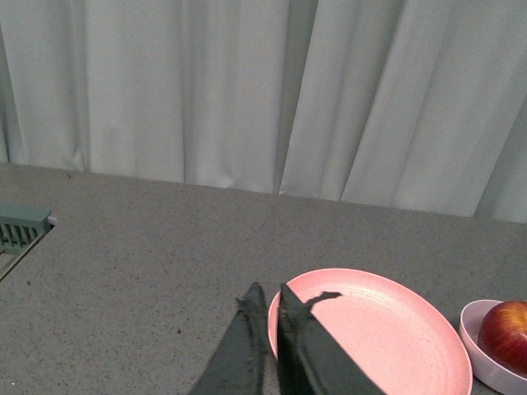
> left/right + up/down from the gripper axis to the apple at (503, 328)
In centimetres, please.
The gripper should go 29.1 centimetres right and 23.1 centimetres down.
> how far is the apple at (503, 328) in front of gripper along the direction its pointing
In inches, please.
That'd be 8.4 inches.
